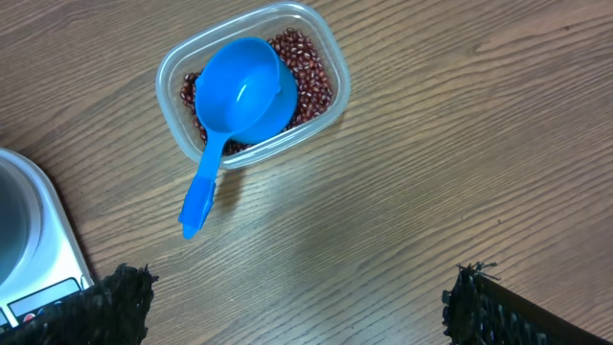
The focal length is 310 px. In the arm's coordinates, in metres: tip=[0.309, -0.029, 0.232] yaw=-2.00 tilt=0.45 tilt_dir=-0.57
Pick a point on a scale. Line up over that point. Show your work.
Scale: pixel (45, 274)
Spot straight below the gripper: (289, 207)
Error right in the picture ≈ -0.238 m
Error up in the picture ≈ -0.063 m
Picture right, in the arm's axes = (cos(yaw), sin(yaw)) = (cos(-2.00), sin(-2.00)) = (-0.416, -0.909)
Picture up, in the arm's axes = (-sin(yaw), cos(yaw)) = (0.909, -0.416)
Move = error right * picture right + error up * picture up = -0.238 * (-0.416, -0.909) + (-0.063) * (0.909, -0.416) = (0.042, 0.243) m
Target = tip + move = (0.309, -0.029) + (0.042, 0.243) = (0.351, 0.214) m
Length of the move = sqrt(0.042^2 + 0.243^2) = 0.247 m
Lined up to begin with (within 0.02 m)? 0.247 >= 0.02, so no
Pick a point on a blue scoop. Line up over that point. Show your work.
Blue scoop: pixel (245, 100)
Spot straight below the gripper: (289, 207)
Error right in the picture ≈ -0.042 m
Error up in the picture ≈ 0.104 m
Picture right, in the arm's axes = (cos(yaw), sin(yaw)) = (cos(-2.00), sin(-2.00)) = (-0.416, -0.909)
Picture up, in the arm's axes = (-sin(yaw), cos(yaw)) = (0.909, -0.416)
Move = error right * picture right + error up * picture up = -0.042 * (-0.416, -0.909) + 0.104 * (0.909, -0.416) = (0.112, -0.005) m
Target = tip + move = (0.309, -0.029) + (0.112, -0.005) = (0.421, -0.034) m
Length of the move = sqrt(0.112^2 + (-0.005)^2) = 0.112 m
Lined up to begin with (within 0.02 m)? 0.112 >= 0.02, so no
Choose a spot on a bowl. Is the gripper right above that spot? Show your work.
Bowl: pixel (261, 23)
Spot straight below the gripper: (289, 207)
Error right in the picture ≈ -0.027 m
Error up in the picture ≈ 0.169 m
Picture right, in the arm's axes = (cos(yaw), sin(yaw)) = (cos(-2.00), sin(-2.00)) = (-0.416, -0.909)
Picture up, in the arm's axes = (-sin(yaw), cos(yaw)) = (0.909, -0.416)
Move = error right * picture right + error up * picture up = -0.027 * (-0.416, -0.909) + 0.169 * (0.909, -0.416) = (0.165, -0.046) m
Target = tip + move = (0.309, -0.029) + (0.165, -0.046) = (0.474, -0.075) m
Length of the move = sqrt(0.165^2 + (-0.046)^2) = 0.171 m
Lined up (within 0.02 m)? 0.171 >= 0.02, so no
